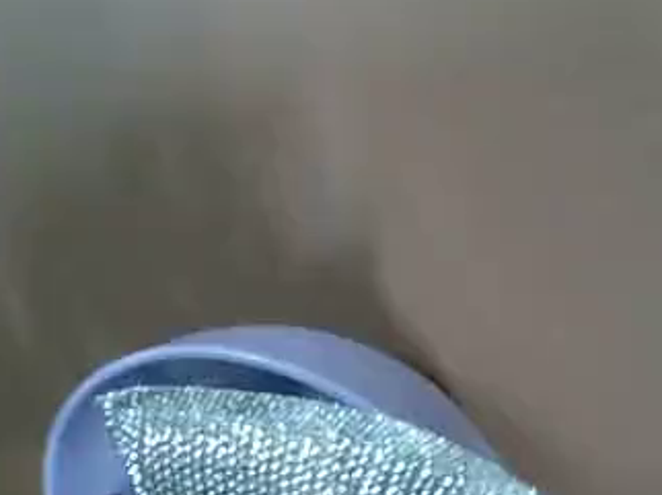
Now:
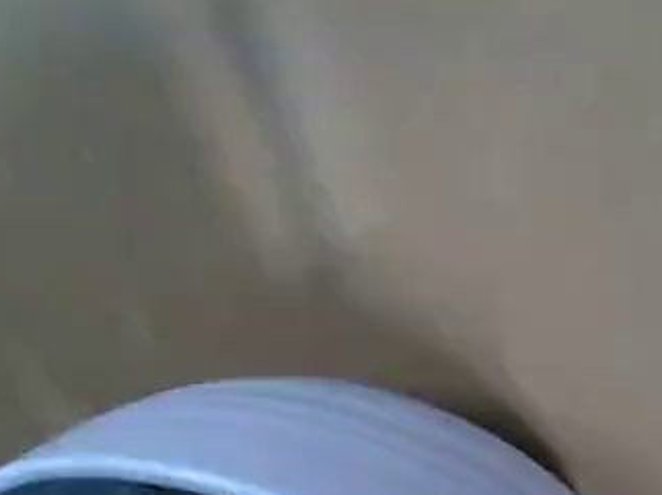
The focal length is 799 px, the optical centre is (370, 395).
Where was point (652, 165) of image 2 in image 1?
[525, 231]
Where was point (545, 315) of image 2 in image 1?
[459, 314]
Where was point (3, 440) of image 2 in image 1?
[53, 382]
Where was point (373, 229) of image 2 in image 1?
[358, 251]
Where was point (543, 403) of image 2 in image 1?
[454, 371]
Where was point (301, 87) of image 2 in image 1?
[325, 161]
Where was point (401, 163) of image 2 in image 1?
[381, 213]
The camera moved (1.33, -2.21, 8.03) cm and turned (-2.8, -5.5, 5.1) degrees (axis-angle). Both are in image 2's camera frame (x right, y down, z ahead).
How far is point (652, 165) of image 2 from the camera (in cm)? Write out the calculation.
Same point in image 1: (525, 231)
Lens distortion: small
Without the rotation = (525, 231) rotated by (2.8, 5.5, -5.1) degrees = (591, 168)
Disparity in x = 591 − 652 = -61 px
Pixels from centre = 591 − 370 = 221 px
Depth = (focal length × move right − pixels from centre × move ahead) / disparity = (799 × 1.33 − 221 × 8.03) / (-61) = (1062.67 − 1774.63) / (-61) = -711.96 / (-61) = 11.7 cm
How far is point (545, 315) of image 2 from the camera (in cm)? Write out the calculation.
Same point in image 1: (459, 314)
Lens distortion: small
Without the rotation = (459, 314) rotated by (2.8, 5.5, -5.1) degrees = (529, 262)
Disparity in y = 262 − 315 = -53 px
Pixels from centre = 262 − 395 = -133 px
Depth = (focal length × move down − pixels from centre × move ahead) / disparity = (799 × (-2.21) − (-133) × 8.03) / (-53) = (-1765.79 − (-1067.99)) / (-53) = -697.8 / (-53) = 13.2 cm
